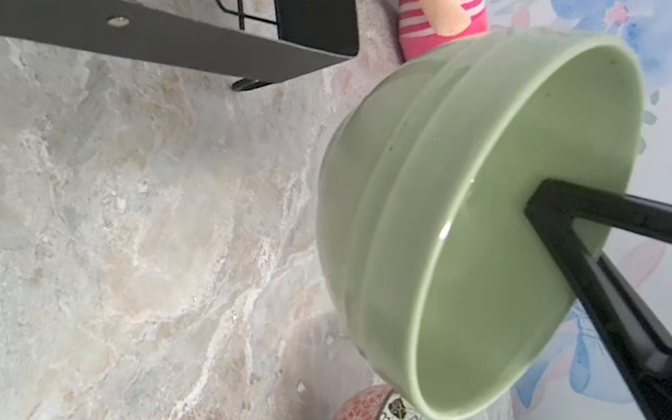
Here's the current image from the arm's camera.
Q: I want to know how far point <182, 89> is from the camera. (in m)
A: 0.296m, roughly.
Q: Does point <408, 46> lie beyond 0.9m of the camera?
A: Nope
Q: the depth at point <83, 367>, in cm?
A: 23.2cm or so.
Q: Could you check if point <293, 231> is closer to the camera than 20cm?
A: Nope
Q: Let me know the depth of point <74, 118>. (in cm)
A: The camera is 23.4cm from point <74, 118>.
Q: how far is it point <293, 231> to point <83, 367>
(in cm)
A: Somewhere around 17.2cm.
